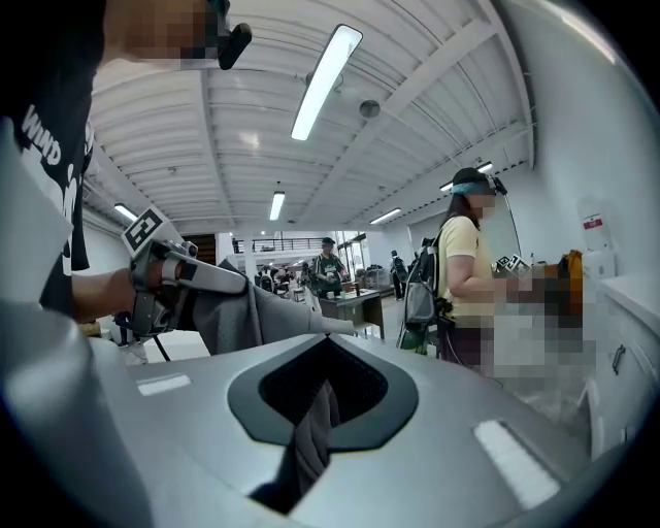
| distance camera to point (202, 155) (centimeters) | 151.5 |
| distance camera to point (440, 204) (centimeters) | 381.0 |
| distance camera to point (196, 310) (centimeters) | 14.8 |
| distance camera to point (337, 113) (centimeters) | 141.5 |
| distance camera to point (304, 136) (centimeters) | 140.3 |
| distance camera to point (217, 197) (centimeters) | 257.4 |
